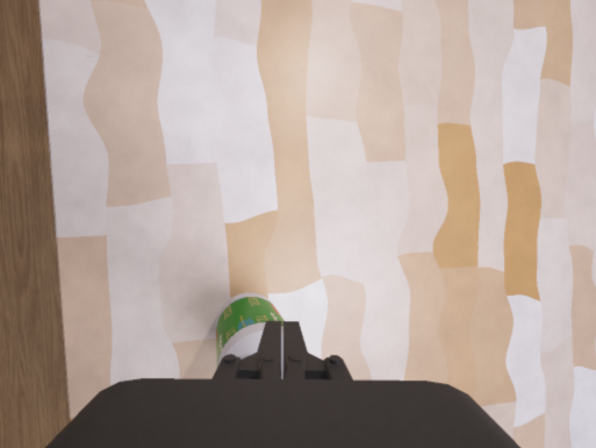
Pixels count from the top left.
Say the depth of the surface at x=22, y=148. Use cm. About 76.6 cm
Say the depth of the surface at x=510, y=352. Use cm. About 38.8 cm
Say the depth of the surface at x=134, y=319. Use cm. About 25.5 cm
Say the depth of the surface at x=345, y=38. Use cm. About 31.2 cm
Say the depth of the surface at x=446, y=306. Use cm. About 35.7 cm
